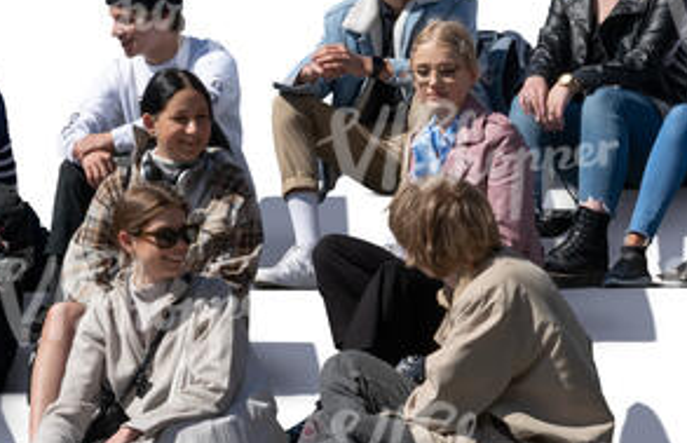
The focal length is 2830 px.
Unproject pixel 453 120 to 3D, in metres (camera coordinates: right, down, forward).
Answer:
(0.35, -0.32, 8.90)

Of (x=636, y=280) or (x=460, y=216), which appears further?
(x=636, y=280)

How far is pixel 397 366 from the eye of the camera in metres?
8.50

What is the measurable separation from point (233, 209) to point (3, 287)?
0.81 m

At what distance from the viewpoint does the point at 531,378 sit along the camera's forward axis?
312 inches

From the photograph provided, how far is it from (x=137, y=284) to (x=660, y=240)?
2258mm

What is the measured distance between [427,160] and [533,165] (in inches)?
20.9

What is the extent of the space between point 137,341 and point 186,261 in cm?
32

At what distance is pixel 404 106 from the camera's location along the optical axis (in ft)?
32.6

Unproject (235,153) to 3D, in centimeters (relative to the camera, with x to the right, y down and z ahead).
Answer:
(-36, -23, 941)

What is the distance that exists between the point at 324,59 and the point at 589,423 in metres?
2.21

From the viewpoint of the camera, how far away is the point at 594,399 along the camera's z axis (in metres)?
7.98

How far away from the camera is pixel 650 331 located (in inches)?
358

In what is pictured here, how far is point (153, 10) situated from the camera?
31.7ft

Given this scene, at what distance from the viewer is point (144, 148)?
365 inches

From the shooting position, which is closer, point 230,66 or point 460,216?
point 460,216

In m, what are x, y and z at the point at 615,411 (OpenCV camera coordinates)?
(0.84, 0.59, 8.72)

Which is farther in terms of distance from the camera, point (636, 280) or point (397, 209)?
point (636, 280)

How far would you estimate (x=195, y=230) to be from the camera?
881cm

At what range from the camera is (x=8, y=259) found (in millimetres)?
9051

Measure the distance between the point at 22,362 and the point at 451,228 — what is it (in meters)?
2.00
